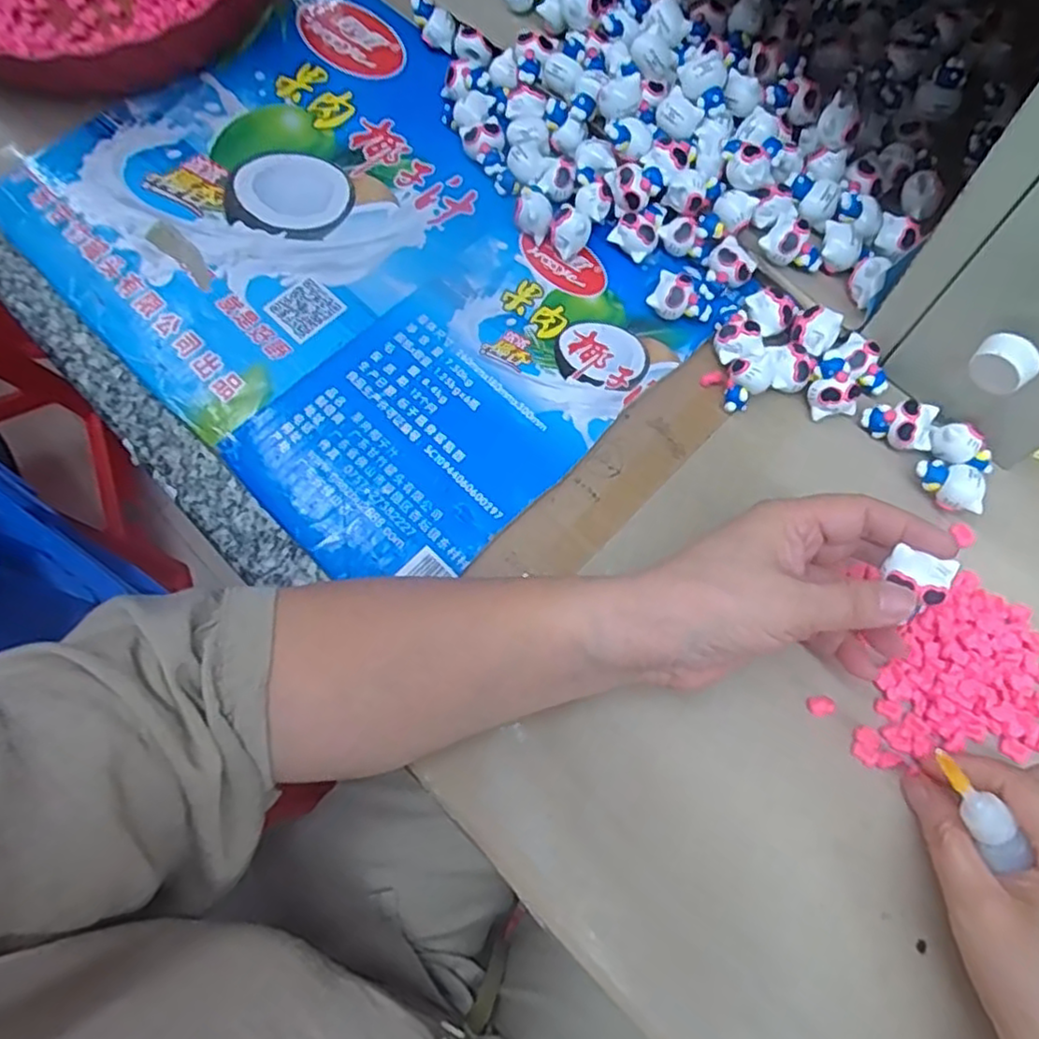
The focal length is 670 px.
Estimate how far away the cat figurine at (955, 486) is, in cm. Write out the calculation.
Edges: (919, 484), (987, 484)
True size ≈ 3.5 cm
Size in pixels = 987 − 919 = 68 px
Depth = focal length × true size ÷ size in pixels = 670 × 3.5 ÷ 68 = 34.5 cm
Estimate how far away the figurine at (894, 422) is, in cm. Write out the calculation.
Edges: (860, 416), (938, 416)
True size ≈ 4.2 cm
Size in pixels = 938 − 860 = 78 px
Depth = focal length × true size ÷ size in pixels = 670 × 4.2 ÷ 78 = 36.1 cm
